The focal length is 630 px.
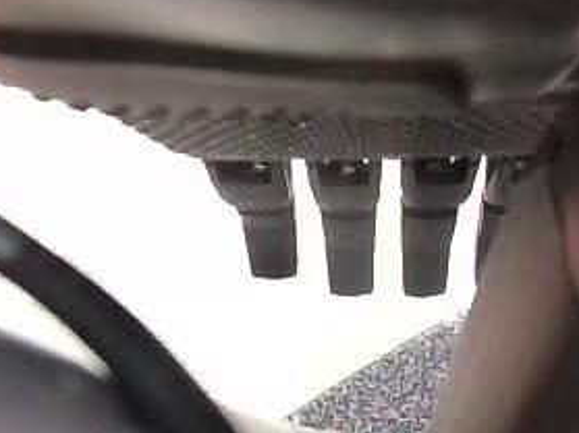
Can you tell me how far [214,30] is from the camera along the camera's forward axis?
0.217 feet

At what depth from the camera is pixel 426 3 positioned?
0.06 meters

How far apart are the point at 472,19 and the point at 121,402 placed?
0.212ft

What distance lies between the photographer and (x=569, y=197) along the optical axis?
64mm

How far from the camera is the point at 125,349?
9.0 centimetres

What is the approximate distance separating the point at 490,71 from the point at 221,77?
2.8 cm

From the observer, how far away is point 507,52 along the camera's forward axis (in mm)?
62

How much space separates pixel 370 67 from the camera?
0.07 m

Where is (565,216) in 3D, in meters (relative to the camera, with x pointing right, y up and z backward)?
(0.029, 0.000, -0.065)

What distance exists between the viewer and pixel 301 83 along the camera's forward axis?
2.75 inches

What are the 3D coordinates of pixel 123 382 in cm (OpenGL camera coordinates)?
(-2.2, -2.3, -8.8)

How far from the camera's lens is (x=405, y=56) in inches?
2.53

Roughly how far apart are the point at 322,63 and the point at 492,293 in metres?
0.04

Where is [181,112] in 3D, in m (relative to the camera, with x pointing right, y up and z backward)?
(-0.012, 0.012, -0.082)

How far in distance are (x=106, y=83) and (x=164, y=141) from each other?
0.055 feet

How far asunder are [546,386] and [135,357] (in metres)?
0.06

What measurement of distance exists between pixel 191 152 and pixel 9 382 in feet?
0.13

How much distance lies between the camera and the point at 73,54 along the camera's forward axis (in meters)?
0.07
